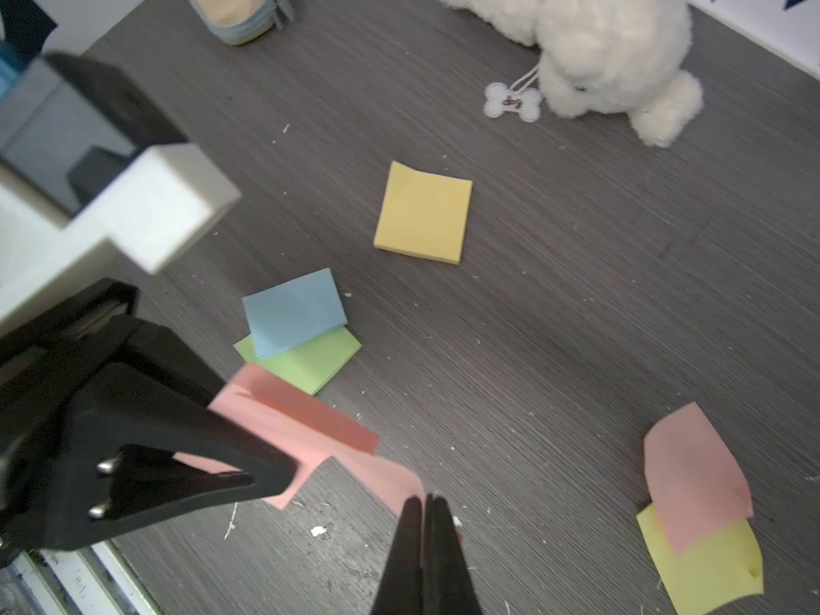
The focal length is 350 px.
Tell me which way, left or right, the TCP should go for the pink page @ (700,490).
Right, judging by the image.

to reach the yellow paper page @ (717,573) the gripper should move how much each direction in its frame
0.200 metres right, 0.172 metres down and 0.083 metres forward to get there.

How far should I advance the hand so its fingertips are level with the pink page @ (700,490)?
It's 0.109 metres.

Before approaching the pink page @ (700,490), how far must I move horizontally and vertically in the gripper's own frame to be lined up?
The in-plane displacement from the gripper axis to the pink page @ (700,490) amounts to 0.191 metres right and 0.127 metres down.

